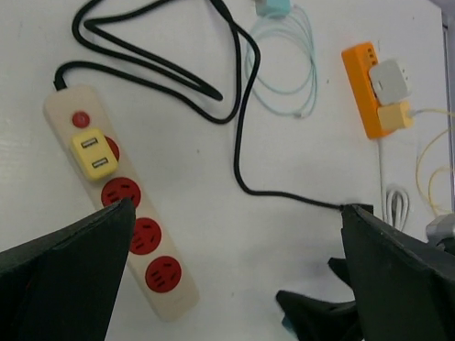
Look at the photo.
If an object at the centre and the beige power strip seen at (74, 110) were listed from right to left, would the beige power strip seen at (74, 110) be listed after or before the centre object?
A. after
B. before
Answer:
A.
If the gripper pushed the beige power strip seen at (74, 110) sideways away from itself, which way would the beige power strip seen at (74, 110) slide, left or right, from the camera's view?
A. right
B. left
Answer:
B.
